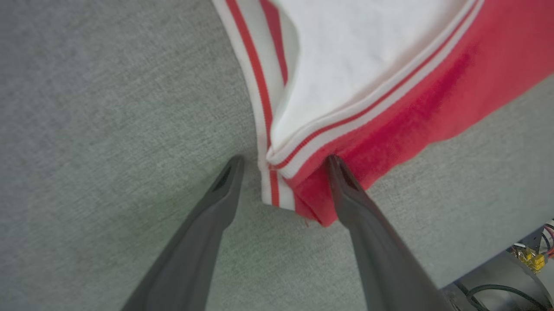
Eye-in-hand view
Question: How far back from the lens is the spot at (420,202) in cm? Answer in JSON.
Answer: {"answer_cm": 11.6}

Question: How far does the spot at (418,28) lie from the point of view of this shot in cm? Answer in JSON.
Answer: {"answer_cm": 8.7}

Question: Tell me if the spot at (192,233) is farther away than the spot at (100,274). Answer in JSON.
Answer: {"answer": false}

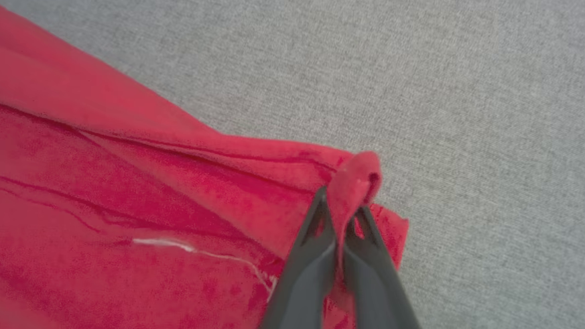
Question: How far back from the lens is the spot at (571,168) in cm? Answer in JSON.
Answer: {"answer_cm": 14.8}

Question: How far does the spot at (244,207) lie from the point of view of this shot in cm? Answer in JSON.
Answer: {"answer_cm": 14.6}

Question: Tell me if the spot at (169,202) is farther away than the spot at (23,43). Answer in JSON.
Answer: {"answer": false}

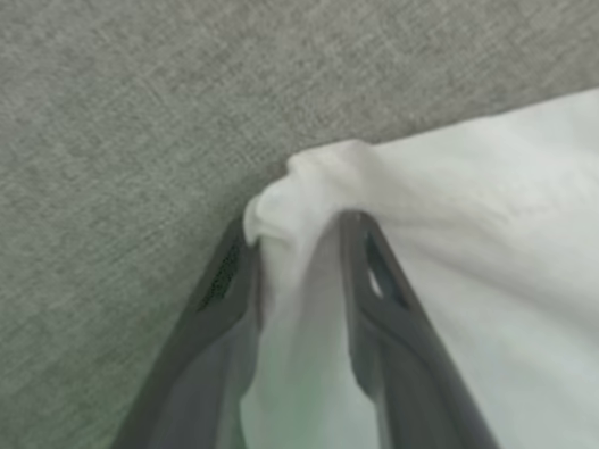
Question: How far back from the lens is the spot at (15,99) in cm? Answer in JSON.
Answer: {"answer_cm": 8.9}

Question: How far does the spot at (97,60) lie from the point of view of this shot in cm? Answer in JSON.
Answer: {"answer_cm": 8.8}

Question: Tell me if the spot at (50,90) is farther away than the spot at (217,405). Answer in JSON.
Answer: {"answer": true}

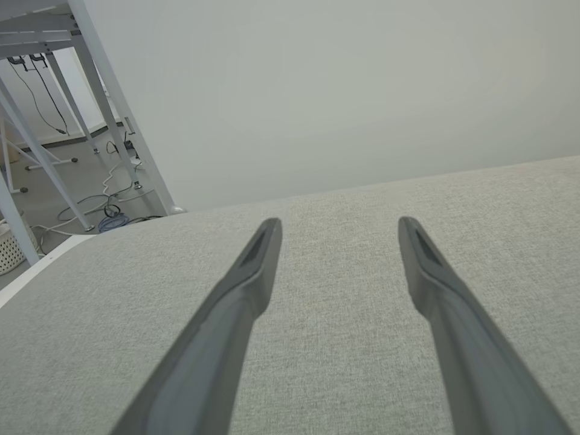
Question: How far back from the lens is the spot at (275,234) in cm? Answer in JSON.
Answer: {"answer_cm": 10.0}

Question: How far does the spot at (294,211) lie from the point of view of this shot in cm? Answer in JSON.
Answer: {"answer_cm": 36.6}

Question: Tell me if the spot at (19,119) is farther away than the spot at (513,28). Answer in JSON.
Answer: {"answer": true}

